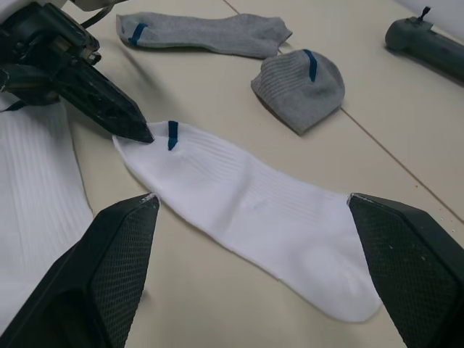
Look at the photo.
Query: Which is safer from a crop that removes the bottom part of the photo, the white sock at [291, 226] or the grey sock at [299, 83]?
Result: the grey sock
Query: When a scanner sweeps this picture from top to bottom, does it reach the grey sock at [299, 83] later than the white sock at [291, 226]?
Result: no
